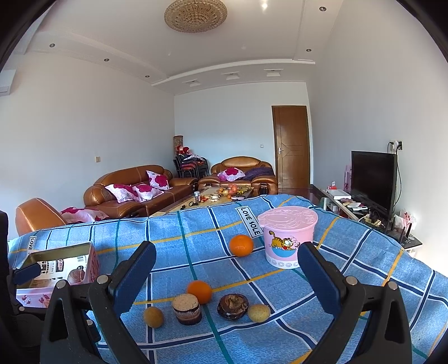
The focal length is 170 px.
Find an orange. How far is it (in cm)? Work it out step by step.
Location: (241, 244)
Edges: (229, 245), (253, 245)
Size in the image = 253 - 229 = 24 px
Actual size ≈ 4.6 cm
Distance from the camera = focal length * actual size / size in the image = 170 * 4.6 / 24 = 32.6 cm
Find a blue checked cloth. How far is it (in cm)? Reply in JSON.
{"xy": [192, 239], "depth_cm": 35.0}
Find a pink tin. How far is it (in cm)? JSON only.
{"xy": [288, 226], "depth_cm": 24.5}
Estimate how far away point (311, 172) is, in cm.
384.9
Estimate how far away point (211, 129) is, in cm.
413.6
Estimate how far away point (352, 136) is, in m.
1.78
